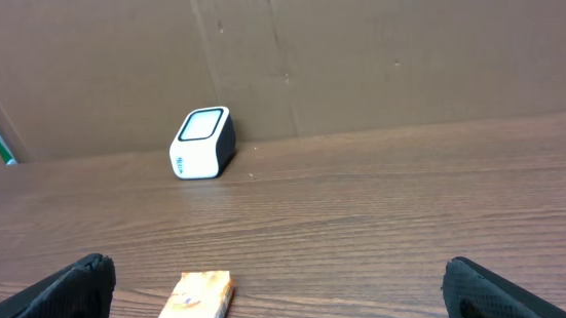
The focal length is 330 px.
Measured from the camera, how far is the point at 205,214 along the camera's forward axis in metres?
0.48

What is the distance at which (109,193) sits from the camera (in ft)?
2.00

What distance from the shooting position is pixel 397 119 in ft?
1.98

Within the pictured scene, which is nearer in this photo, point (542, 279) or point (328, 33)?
point (542, 279)

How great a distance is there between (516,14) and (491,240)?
1.195ft

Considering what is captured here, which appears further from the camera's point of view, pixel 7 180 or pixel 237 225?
pixel 7 180

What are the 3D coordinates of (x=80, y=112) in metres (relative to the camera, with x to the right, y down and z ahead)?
(-0.479, -0.111, 0.785)

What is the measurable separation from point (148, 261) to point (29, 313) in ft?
1.24

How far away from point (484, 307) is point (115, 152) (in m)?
0.87

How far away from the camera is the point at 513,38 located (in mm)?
501

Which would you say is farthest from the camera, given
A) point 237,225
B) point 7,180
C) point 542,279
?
point 7,180

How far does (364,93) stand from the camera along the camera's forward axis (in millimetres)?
597

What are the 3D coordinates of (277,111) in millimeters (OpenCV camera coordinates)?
(-10, -94, 654)

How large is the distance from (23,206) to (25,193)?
7.2 centimetres

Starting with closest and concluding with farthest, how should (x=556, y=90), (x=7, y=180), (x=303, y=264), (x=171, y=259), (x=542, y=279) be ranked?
(x=542, y=279) < (x=303, y=264) < (x=171, y=259) < (x=556, y=90) < (x=7, y=180)

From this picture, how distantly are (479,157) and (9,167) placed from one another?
108.2 cm

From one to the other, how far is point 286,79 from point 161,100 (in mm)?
280

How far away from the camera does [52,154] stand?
2.894ft

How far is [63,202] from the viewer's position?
614 millimetres

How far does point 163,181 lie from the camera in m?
0.61

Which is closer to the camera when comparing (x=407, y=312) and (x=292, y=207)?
(x=407, y=312)

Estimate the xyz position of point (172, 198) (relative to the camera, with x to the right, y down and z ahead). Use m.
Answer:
(-0.179, 0.064, 0.543)

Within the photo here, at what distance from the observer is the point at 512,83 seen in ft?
1.74
